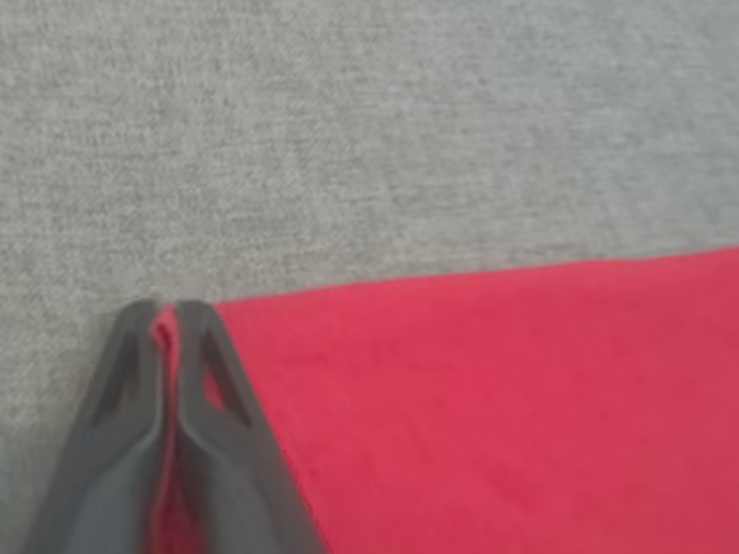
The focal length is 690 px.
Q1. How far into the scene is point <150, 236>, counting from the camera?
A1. 9.7 centimeters

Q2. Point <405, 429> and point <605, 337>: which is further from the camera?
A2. Point <605, 337>

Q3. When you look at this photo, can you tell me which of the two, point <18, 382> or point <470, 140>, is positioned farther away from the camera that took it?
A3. Point <470, 140>

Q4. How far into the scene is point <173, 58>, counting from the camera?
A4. 10.9 centimeters

